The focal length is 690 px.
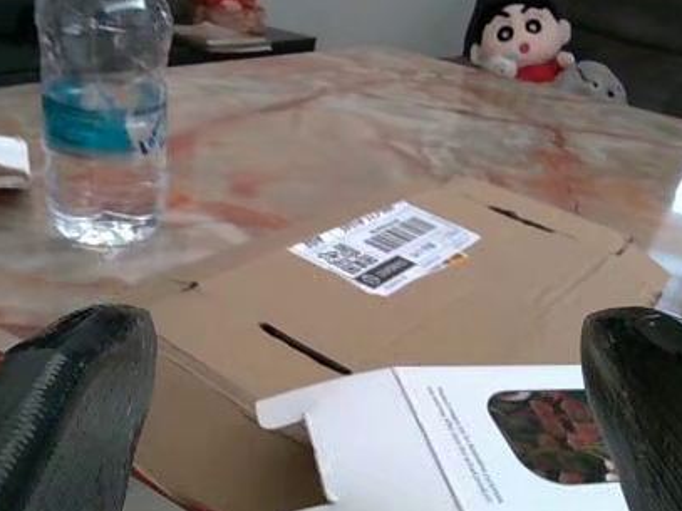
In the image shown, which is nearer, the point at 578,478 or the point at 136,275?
the point at 578,478

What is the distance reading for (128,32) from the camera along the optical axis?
0.27 m

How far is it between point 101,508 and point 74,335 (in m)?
0.02

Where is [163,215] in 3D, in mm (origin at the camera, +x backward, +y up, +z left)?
(-325, 19, 85)

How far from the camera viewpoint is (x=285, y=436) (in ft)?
0.61

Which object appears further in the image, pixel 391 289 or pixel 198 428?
pixel 391 289

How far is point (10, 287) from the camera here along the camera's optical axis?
260 millimetres

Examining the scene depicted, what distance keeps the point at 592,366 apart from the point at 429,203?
28.0 centimetres

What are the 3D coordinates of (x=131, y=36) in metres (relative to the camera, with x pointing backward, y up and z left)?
(-0.272, 0.088, 0.084)

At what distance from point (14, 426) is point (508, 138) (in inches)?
23.29

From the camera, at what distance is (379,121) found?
22.99 inches

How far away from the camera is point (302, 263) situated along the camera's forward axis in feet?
0.94

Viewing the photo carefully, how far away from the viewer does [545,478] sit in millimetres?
162

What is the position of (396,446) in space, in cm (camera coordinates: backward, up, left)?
(-16.5, -4.7, -1.4)

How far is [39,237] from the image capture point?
0.30m

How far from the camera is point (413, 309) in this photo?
26.9 cm

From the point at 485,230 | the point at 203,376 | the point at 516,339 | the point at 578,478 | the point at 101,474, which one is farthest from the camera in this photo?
the point at 485,230

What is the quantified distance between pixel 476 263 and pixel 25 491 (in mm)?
276

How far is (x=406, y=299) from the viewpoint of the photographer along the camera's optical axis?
10.82 inches

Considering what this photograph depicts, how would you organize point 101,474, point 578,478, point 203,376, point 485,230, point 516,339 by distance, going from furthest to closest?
point 485,230
point 516,339
point 203,376
point 578,478
point 101,474

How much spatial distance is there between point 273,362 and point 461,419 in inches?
2.67

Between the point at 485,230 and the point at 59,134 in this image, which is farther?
the point at 485,230
